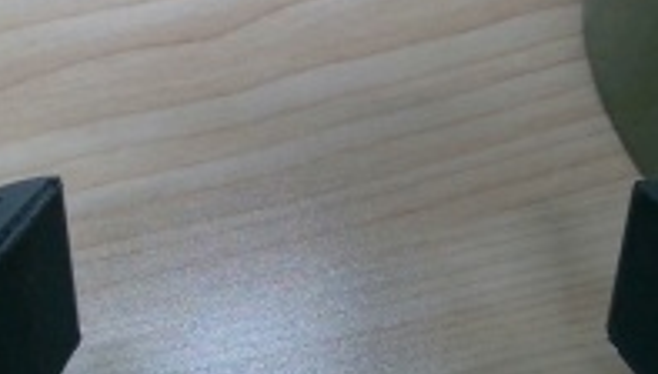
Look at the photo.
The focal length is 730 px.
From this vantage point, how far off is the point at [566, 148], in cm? About 14.5 cm.
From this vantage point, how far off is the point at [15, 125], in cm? About 13.8 cm.
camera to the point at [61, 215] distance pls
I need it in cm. About 9.7 cm.
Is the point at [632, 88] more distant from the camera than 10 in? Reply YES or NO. NO.
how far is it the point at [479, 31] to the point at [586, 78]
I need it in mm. About 25 mm.
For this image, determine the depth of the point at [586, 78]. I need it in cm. About 15.6 cm.
